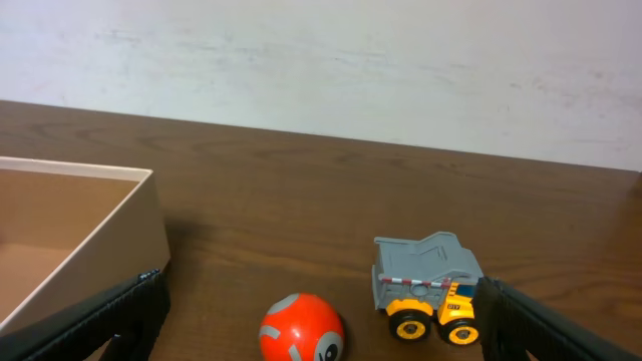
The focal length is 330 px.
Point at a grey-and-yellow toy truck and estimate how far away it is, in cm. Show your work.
Pixel: (426, 271)
Opposite edges: (422, 338), (429, 236)
Size in pixels = sqrt((429 - 422)^2 + (338 - 236)^2) = 102 px
Actual size: about 8.1 cm
Depth = focal length * actual size / size in pixels = 330 * 8.1 / 102 = 26.2 cm
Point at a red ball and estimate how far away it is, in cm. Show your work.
Pixel: (302, 329)
Opposite edges: (261, 327), (341, 327)
Size in pixels = 341 - 261 = 80 px
Actual size: about 5.4 cm
Depth = focal length * actual size / size in pixels = 330 * 5.4 / 80 = 22.3 cm
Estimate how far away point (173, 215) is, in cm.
38.0
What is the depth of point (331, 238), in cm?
36.9
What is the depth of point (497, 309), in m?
0.084
